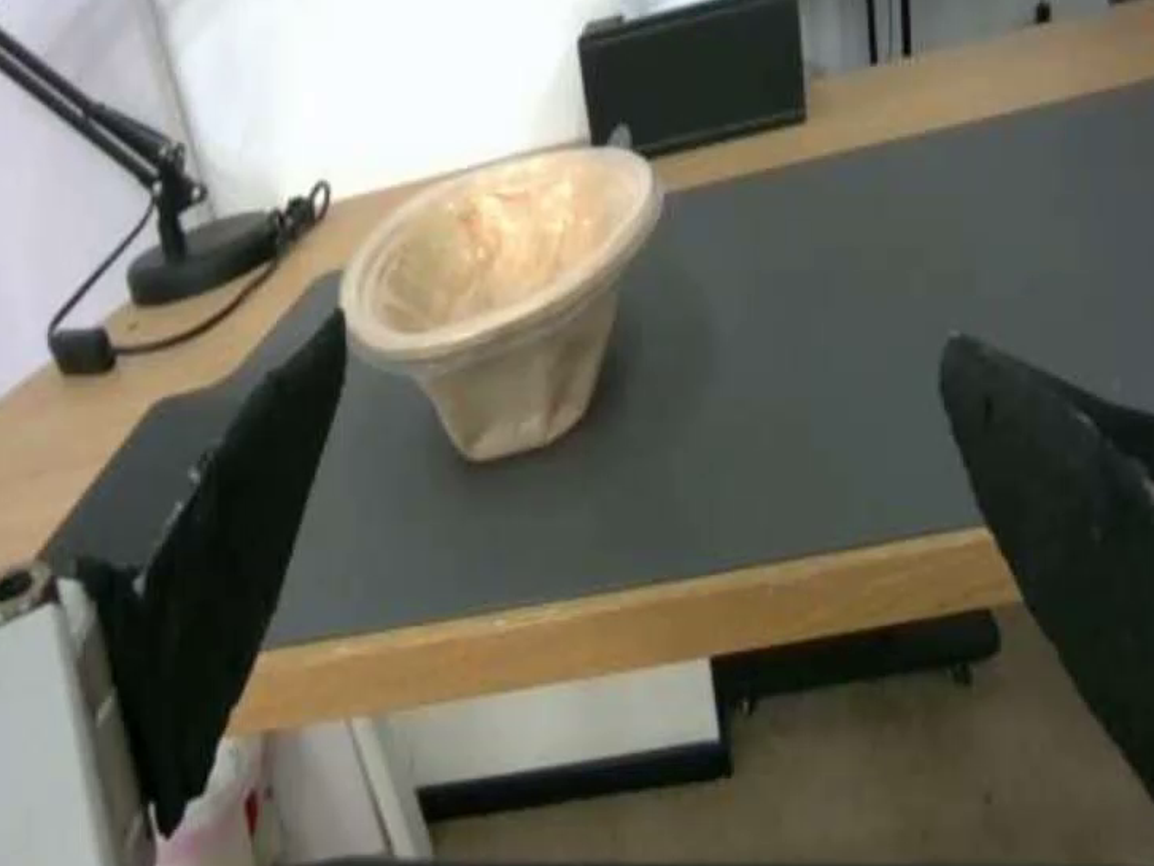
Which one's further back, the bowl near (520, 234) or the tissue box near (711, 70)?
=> The tissue box, it's more distant.
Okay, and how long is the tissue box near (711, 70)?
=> Around 7.5 in long.
